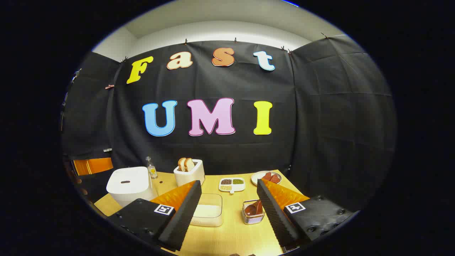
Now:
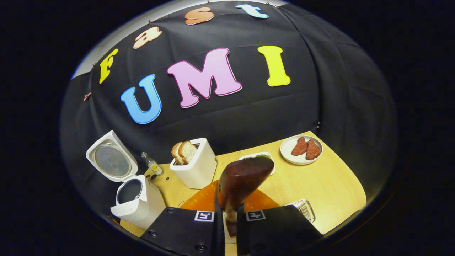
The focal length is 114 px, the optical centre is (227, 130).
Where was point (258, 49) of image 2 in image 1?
[255, 103]
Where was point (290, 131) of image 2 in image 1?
[263, 168]
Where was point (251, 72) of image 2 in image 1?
[244, 121]
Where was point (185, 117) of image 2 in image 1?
[189, 142]
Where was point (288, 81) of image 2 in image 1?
[269, 132]
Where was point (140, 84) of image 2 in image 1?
[164, 104]
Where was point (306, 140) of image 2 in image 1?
[272, 174]
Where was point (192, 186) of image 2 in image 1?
hidden
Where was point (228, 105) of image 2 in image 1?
[222, 142]
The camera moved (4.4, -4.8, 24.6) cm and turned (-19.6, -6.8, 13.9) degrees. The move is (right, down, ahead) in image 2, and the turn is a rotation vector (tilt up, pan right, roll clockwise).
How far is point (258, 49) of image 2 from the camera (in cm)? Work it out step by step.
Match in image 1: (255, 103)
Lens distortion: too large to triangulate
Depth ≈ 47.2 cm
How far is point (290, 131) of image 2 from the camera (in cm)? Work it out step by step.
Match in image 1: (263, 168)
Lens distortion: too large to triangulate
Depth ≈ 71.1 cm
